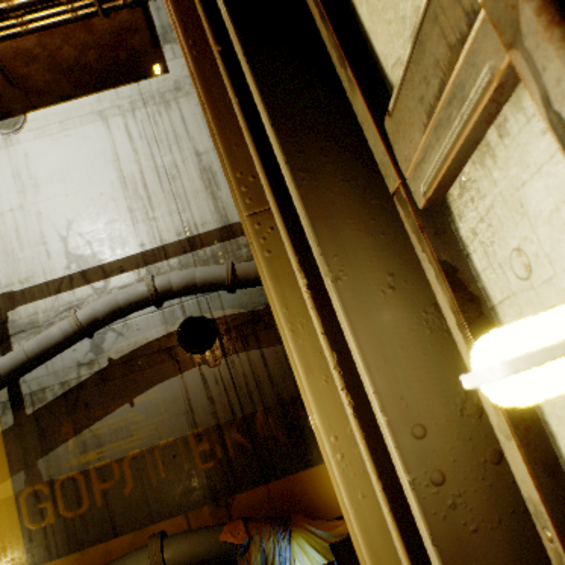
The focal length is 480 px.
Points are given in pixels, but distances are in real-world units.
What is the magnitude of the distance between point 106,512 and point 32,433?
218 centimetres

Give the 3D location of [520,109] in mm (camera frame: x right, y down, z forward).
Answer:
(331, -236, 698)

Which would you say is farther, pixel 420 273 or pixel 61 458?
pixel 61 458

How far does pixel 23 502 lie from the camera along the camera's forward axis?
354 inches

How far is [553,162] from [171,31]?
1367 cm

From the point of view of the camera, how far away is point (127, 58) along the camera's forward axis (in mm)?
7019

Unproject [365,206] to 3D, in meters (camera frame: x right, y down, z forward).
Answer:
(0.20, -0.18, 1.20)

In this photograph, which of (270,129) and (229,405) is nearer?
(270,129)

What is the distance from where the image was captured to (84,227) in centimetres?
1085

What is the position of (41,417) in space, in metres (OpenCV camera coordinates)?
(-4.84, 2.74, 9.52)

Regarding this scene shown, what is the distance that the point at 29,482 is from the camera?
912cm

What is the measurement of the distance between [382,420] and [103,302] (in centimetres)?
875

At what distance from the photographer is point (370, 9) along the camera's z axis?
1068 millimetres

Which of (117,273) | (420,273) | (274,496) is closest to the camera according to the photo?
(420,273)

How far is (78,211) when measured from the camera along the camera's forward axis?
36.0ft

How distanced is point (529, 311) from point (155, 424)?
9.58 meters

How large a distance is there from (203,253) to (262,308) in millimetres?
1792

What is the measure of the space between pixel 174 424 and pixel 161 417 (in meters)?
0.32

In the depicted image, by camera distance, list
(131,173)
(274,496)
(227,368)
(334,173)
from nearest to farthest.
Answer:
1. (334,173)
2. (274,496)
3. (227,368)
4. (131,173)

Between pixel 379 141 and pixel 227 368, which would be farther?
pixel 227 368

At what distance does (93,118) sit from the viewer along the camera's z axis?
11753mm

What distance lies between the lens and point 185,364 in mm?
9866

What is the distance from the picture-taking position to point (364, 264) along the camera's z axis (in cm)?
115
